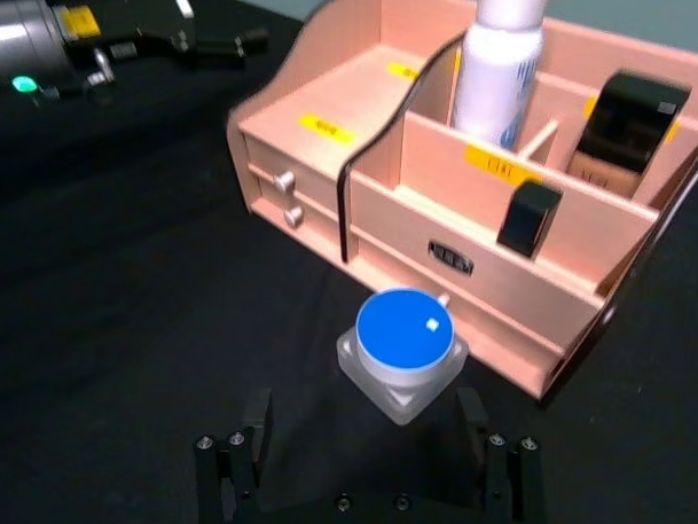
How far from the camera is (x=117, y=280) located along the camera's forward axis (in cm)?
34.9

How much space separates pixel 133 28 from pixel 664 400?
443mm

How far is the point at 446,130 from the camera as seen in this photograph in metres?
0.286

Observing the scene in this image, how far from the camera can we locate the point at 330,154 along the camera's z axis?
31.0cm

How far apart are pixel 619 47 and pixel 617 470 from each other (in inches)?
10.22

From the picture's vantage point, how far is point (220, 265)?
0.356 metres

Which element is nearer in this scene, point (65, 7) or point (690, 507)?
point (690, 507)

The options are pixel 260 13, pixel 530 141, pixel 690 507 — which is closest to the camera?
pixel 690 507

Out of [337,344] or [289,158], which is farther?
[289,158]

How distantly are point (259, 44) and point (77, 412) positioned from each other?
30.1 centimetres

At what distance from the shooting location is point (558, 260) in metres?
0.286

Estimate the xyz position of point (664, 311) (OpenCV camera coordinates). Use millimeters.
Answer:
(219, 34, 314)

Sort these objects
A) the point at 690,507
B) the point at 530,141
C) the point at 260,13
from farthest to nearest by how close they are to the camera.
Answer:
the point at 260,13 → the point at 530,141 → the point at 690,507

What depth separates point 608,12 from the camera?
0.412 meters

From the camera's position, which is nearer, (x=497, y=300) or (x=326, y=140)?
(x=497, y=300)

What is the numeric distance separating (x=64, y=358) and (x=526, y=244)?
1.000 ft

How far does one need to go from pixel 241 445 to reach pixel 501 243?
0.169 m

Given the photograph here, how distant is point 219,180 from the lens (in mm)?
423

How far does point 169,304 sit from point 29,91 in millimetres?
188

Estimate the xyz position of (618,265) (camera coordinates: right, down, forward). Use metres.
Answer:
(0.154, 0.002, 0.258)

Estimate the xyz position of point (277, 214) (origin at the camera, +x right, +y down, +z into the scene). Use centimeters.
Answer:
(-6.0, -4.0, 38.2)

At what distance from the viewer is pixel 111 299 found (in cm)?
33.7

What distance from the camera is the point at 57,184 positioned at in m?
0.429
